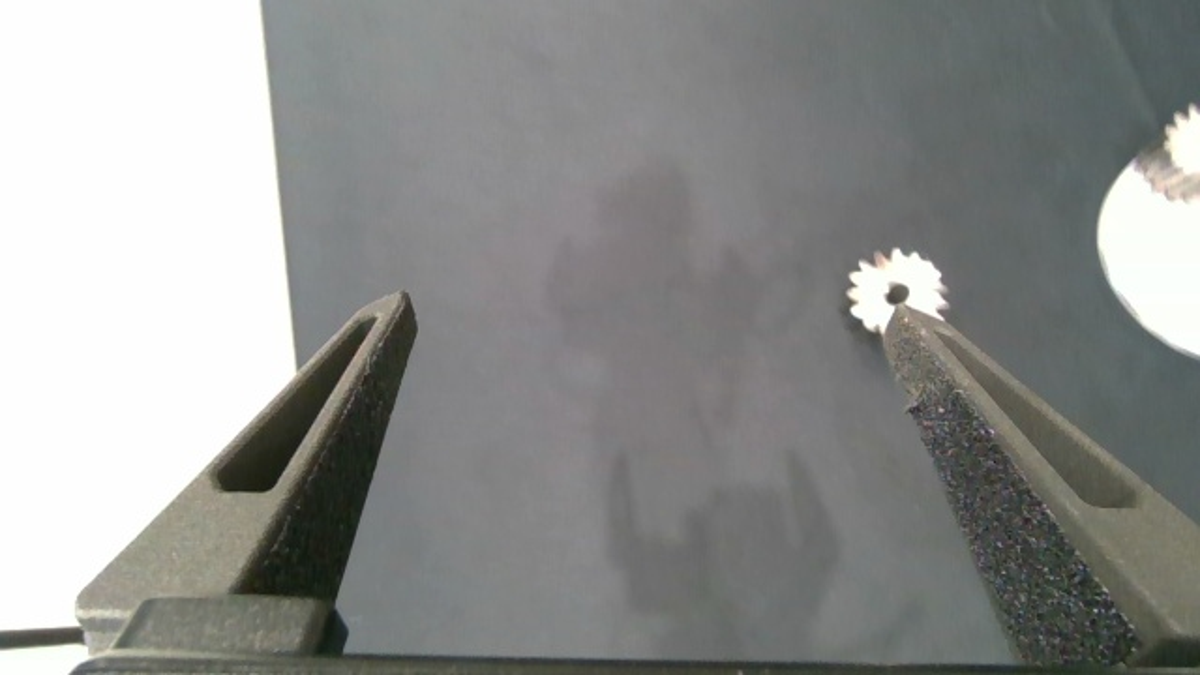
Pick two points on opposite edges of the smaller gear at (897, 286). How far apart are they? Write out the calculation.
Actual size ≈ 5.2 cm
Edges: (849, 299), (940, 276)
Size in the image = sqrt((940 - 849)^2 + (299 - 276)^2) = 94 px
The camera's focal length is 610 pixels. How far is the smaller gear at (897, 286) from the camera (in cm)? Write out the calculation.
Depth = focal length * actual size / size in the image = 610 * 5.2 / 94 = 33.7 cm
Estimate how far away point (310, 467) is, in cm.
7.9
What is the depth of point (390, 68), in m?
0.484
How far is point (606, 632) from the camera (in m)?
0.366
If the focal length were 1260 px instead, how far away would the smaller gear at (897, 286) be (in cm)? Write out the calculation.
Depth = focal length * actual size / size in the image = 1260 * 5.2 / 94 = 69.7 cm
